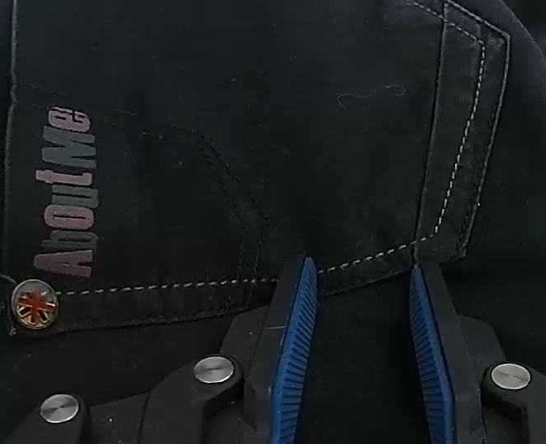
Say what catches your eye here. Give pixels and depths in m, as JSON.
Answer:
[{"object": "back pocket", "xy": [244, 109], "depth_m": 0.123}]

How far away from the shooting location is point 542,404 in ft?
0.218

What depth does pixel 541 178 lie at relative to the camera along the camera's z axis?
0.407ft

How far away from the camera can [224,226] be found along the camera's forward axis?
0.121m

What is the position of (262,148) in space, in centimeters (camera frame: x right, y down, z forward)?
(-0.3, -1.8, 12.3)

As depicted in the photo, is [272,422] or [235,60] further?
[235,60]

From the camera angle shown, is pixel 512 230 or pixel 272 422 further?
pixel 512 230

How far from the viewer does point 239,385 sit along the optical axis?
81 mm

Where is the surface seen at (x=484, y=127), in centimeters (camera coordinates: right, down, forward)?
(5.7, -2.5, 12.9)

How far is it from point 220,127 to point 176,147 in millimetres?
12

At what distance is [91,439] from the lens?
0.237 ft

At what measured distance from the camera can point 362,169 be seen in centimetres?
12.7

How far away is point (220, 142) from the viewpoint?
122 mm

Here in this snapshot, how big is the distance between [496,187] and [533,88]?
0.105 ft

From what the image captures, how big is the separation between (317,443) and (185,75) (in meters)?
0.091

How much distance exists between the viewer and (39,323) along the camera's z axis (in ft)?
0.350

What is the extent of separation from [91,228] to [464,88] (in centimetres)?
10.3

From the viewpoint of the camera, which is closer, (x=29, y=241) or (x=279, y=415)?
(x=279, y=415)
